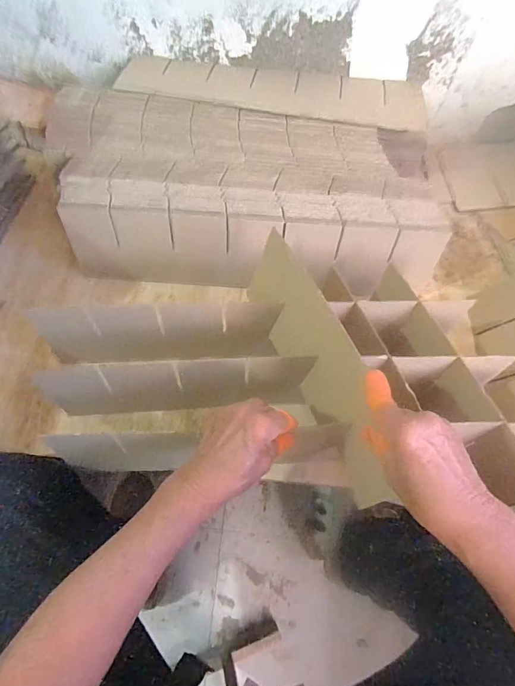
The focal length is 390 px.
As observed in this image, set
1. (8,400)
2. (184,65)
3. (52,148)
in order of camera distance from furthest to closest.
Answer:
(184,65)
(52,148)
(8,400)

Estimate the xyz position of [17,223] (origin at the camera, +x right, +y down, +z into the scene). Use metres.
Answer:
(-0.411, -0.205, 0.669)

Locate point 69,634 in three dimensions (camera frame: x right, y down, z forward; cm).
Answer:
(-13.3, 20.6, 27.6)

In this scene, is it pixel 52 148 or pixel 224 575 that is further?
pixel 224 575

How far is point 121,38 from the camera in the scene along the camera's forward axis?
2.371ft

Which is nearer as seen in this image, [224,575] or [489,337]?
[489,337]

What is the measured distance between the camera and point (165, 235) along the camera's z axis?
22.54 inches

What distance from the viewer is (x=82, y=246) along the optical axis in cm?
60.5

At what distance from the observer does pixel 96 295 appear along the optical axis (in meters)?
0.618

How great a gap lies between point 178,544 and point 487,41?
90.7 cm

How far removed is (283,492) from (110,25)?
94.7 centimetres

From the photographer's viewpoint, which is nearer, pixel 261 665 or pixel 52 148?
pixel 52 148

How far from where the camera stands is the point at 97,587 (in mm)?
294

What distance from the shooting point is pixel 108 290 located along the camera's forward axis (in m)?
0.628

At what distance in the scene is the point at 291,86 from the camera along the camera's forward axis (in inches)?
28.46

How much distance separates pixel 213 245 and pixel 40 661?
49.2 centimetres

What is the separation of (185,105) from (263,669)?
3.202 feet

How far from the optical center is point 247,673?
653 mm

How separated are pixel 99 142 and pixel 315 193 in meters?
0.351

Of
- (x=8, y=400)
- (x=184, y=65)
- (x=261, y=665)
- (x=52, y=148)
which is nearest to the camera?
(x=8, y=400)

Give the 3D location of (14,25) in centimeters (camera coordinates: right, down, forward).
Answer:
(-45.5, -59.4, 73.1)

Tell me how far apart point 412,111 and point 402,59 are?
0.356ft

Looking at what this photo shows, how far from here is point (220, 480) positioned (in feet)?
1.104
